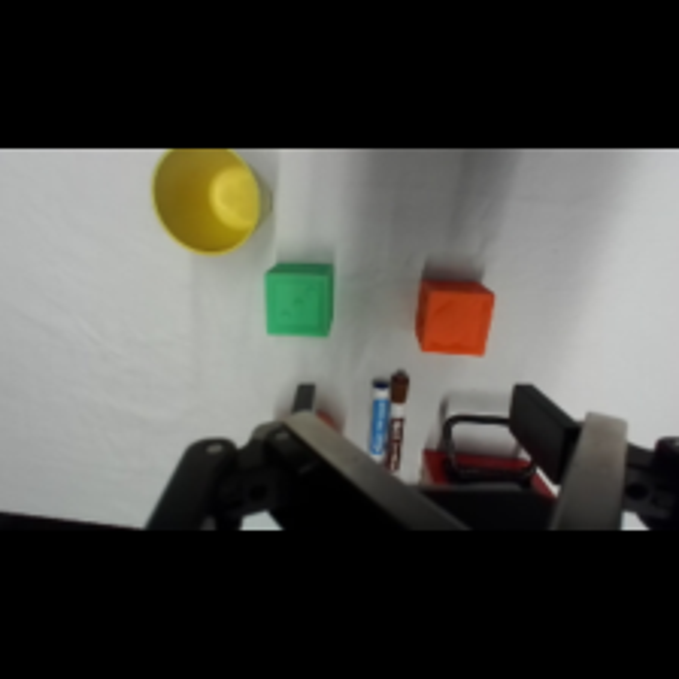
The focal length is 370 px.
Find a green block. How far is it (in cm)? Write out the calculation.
Location: (301, 298)
Edges: (268, 300), (331, 300)
Span in the image = 331 - 268 = 63 px
Actual span ≈ 5.5 cm
Distance = focal length × actual span / span in the image = 370 × 5.5 / 63 = 32.3 cm
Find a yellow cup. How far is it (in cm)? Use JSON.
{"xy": [210, 201], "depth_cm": 33.8}
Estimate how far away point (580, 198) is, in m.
0.325
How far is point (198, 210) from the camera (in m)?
0.319
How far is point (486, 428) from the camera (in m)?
0.405
